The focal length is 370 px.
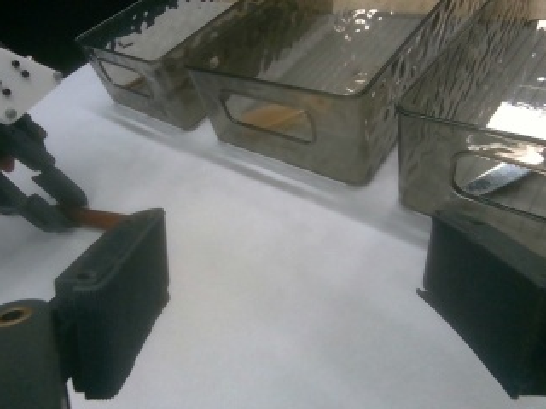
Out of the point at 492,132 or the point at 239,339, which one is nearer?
the point at 492,132

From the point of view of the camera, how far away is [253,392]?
0.624 feet

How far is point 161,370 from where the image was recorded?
20.9cm

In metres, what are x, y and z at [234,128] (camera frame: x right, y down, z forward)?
(-0.032, -0.063, 0.307)

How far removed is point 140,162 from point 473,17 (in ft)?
0.938

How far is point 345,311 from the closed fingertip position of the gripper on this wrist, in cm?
11.5

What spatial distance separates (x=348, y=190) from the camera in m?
0.266

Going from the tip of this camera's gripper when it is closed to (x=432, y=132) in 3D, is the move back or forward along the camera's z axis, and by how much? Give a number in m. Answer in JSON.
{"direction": "forward", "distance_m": 0.076}

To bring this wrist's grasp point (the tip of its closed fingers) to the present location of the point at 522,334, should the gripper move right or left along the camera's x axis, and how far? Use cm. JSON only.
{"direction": "right", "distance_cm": 4.2}

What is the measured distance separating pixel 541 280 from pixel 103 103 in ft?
1.545

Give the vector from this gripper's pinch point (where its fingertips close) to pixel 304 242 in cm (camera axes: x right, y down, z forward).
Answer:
(1.5, 1.9, 13.2)

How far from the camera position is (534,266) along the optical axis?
0.238ft

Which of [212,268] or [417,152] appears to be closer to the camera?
[417,152]

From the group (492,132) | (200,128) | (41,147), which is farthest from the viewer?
(200,128)

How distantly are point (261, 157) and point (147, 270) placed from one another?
23.6cm

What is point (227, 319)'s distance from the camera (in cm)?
22.1

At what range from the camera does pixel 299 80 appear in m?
0.372

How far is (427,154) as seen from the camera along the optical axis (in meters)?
0.202

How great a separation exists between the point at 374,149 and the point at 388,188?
0.097ft

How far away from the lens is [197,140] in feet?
1.145

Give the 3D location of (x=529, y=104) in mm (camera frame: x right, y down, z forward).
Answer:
(192, -75, 281)

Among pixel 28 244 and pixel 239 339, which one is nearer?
pixel 239 339

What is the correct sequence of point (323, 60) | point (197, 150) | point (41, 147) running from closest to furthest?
point (41, 147), point (197, 150), point (323, 60)

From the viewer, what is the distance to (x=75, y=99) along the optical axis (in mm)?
464

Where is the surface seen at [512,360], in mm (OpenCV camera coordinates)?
(47, 31, 74)

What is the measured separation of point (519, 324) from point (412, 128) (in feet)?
0.466

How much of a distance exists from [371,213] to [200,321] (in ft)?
0.423
